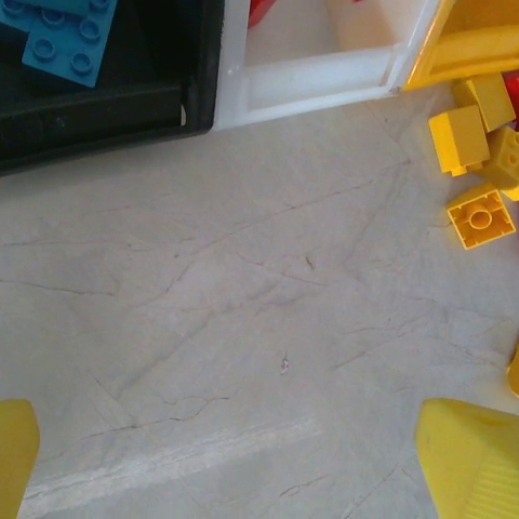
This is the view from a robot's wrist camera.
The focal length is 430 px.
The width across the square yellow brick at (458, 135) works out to 0.035 meters.
